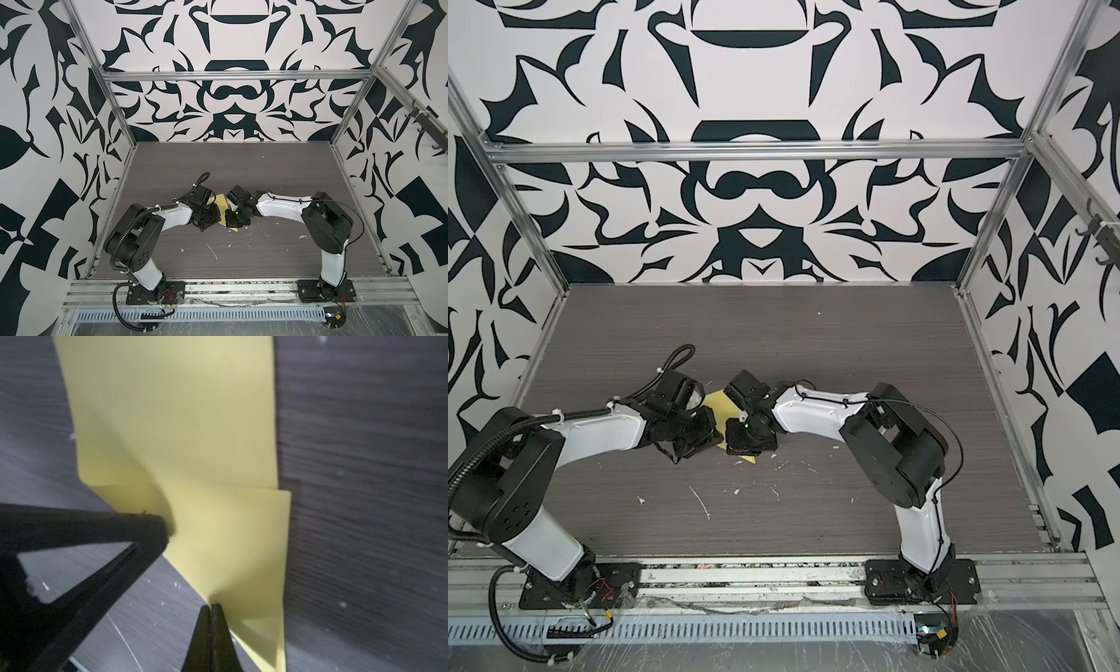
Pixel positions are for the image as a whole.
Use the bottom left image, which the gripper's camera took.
**Give the depth of the sheet at pixel (189, 423) relative to the camera. Give it in centimeters.**
7.0 centimeters

**Let me know whether the spot at (198, 397) is farther from the camera than 10 centimeters.**
No

**Find which of the spot at (249, 648) and the spot at (412, 621) lies farther from the camera.**
The spot at (249, 648)

**Straight-line distance, the spot at (412, 621) to the sheet at pixel (189, 423), in centimeters?**
10.1 centimeters

